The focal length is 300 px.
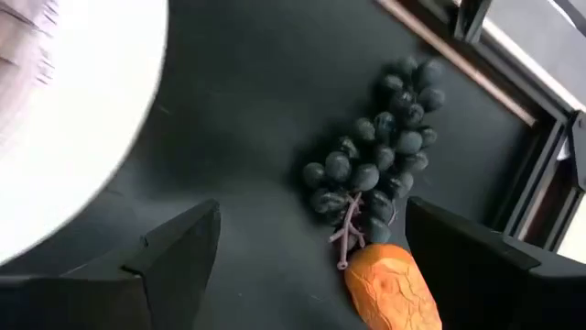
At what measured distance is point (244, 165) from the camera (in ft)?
0.71

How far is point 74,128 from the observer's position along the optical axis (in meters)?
0.19

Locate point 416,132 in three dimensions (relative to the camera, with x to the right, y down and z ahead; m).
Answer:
(0.085, -0.021, 0.201)

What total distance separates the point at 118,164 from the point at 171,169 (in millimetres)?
33

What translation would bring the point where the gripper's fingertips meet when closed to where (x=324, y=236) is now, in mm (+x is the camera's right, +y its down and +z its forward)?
(16, 39, 125)

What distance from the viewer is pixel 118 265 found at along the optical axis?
6.1cm

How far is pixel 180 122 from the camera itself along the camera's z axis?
0.20 metres

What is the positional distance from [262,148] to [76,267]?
0.15 meters

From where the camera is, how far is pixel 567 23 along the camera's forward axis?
276mm

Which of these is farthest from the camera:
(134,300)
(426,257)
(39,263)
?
(39,263)

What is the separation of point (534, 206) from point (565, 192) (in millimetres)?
44

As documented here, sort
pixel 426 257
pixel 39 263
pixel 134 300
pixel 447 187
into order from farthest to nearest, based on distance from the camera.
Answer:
pixel 447 187 > pixel 39 263 > pixel 426 257 > pixel 134 300

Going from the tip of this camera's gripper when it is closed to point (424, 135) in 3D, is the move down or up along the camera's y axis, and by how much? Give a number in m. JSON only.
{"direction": "up", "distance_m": 0.038}

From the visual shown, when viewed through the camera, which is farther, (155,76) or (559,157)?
(559,157)

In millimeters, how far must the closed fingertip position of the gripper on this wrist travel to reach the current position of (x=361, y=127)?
114

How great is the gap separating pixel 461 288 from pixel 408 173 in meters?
0.14

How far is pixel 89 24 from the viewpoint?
0.18m

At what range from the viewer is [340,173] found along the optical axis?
197 mm

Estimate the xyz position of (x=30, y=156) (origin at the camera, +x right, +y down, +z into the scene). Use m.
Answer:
(-0.161, -0.005, 0.182)

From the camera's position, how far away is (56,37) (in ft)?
0.59

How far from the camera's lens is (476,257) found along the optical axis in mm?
71

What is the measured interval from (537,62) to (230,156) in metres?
0.28

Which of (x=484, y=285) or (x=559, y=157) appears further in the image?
(x=559, y=157)

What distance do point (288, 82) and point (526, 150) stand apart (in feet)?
0.78

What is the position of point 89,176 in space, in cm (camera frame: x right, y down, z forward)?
(-13.0, 0.8, 19.0)

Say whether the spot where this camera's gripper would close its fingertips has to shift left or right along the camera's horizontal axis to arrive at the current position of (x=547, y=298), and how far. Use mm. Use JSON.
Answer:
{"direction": "right", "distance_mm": 36}
